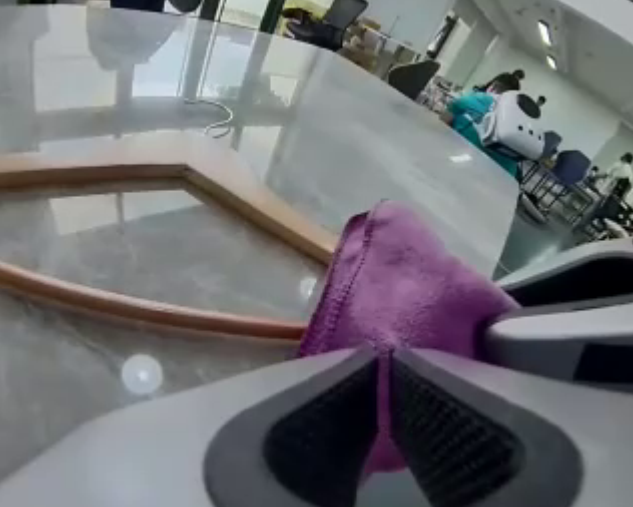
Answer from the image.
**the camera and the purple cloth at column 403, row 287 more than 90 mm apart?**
Yes

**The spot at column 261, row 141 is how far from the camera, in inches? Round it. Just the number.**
11

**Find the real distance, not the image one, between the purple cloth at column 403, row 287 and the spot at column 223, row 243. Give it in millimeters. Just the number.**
106

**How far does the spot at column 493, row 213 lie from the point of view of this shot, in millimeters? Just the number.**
373

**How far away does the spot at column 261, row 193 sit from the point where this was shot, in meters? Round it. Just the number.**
0.21

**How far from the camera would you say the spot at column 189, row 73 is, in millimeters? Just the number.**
322

